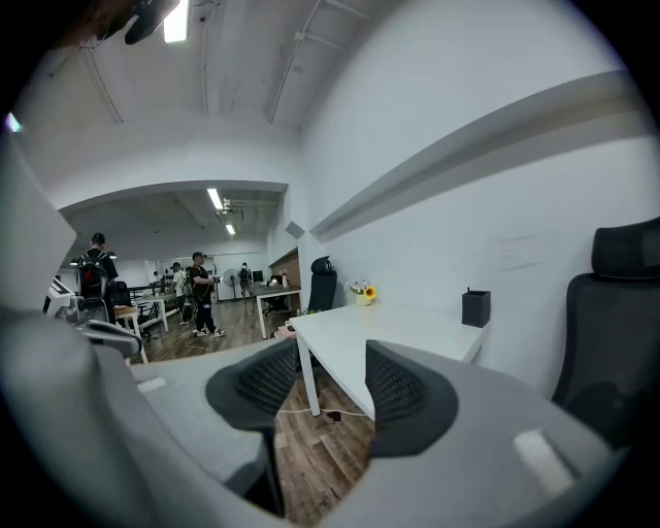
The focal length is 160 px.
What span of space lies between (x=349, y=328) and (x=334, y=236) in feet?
3.44

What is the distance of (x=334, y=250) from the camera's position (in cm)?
156.9

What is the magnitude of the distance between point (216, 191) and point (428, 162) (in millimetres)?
3866

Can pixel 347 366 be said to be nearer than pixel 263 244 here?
Yes

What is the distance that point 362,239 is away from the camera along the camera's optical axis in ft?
3.85

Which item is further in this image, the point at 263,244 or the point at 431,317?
the point at 263,244

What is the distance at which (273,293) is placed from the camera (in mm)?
2492

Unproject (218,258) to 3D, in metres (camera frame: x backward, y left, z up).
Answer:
(-5.160, 4.315, 0.141)

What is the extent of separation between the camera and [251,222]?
18.038ft

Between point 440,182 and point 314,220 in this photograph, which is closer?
point 440,182

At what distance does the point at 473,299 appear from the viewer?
1.427ft

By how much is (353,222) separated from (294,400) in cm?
156.3

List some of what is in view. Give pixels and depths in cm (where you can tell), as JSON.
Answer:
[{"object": "flower pot", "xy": [362, 298], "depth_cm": 100.0}, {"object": "pen holder", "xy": [475, 308]}]

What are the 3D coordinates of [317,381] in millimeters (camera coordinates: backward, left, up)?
(-1247, 136, -1115)

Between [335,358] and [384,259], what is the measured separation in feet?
2.38

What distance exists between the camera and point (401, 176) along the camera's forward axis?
739 millimetres

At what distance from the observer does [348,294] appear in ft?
4.59

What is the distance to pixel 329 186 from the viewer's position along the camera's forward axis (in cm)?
124.5
